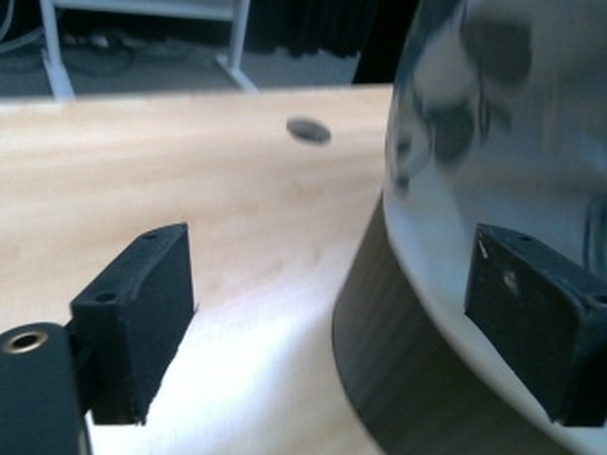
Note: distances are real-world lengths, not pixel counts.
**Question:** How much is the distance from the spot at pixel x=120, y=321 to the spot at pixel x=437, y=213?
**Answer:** 0.105 m

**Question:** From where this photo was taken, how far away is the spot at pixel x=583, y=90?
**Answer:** 0.094 m

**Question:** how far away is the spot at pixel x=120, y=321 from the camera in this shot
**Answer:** 0.066 m

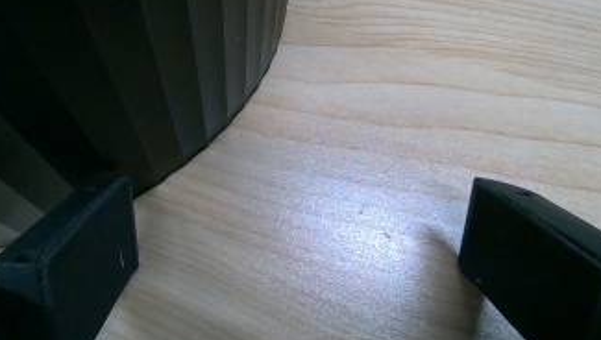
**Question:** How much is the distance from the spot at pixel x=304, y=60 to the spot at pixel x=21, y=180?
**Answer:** 0.091 m

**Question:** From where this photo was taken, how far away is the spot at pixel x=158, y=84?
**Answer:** 0.075 m

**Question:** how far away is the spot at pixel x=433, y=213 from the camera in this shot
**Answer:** 0.110 m

